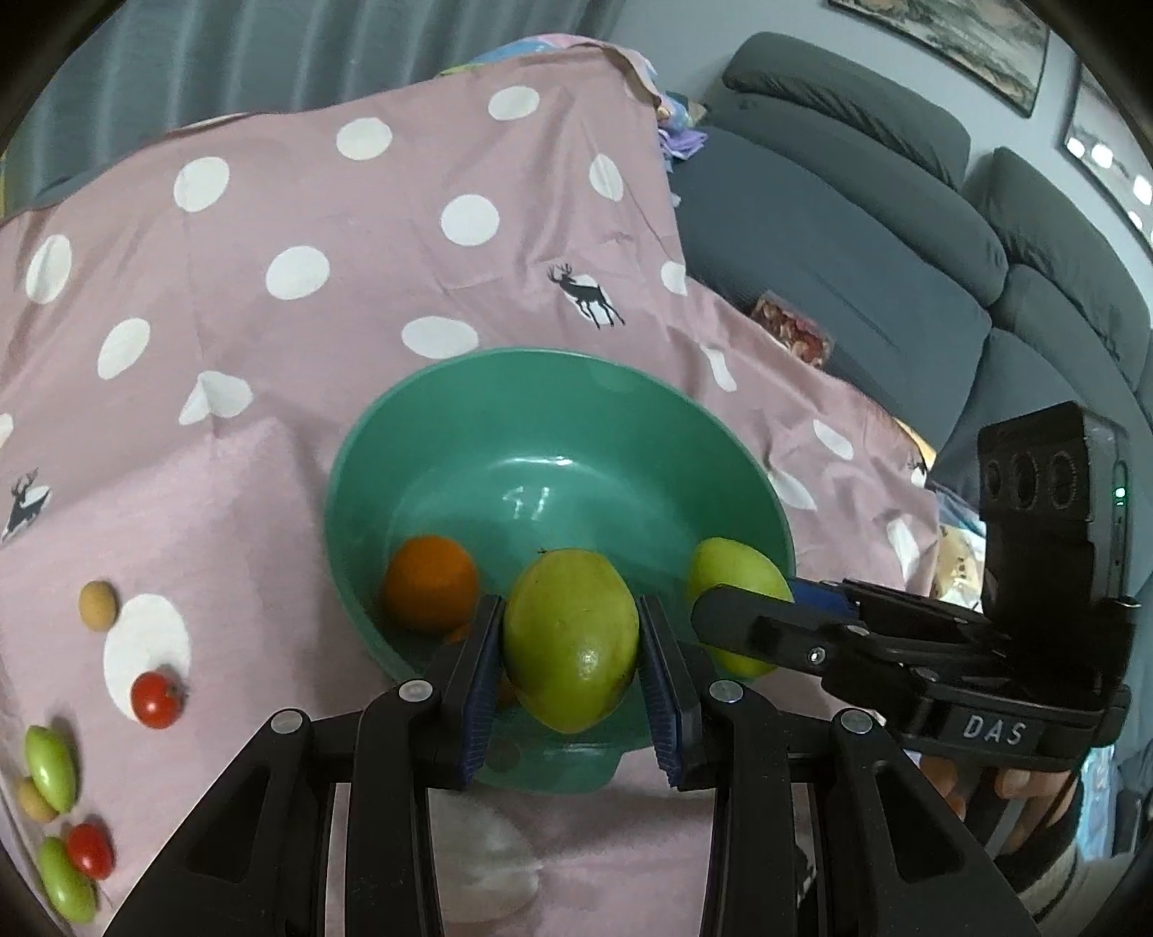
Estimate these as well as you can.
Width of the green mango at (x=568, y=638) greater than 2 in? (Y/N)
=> N.
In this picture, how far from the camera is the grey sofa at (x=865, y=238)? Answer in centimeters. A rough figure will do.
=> That's 53 cm.
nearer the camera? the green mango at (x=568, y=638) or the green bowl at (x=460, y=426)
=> The closer one is the green mango.
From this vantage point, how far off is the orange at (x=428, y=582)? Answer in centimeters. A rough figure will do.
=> The depth is 18 cm.
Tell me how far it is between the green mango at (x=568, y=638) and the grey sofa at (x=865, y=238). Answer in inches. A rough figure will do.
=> My estimate is 31 in.
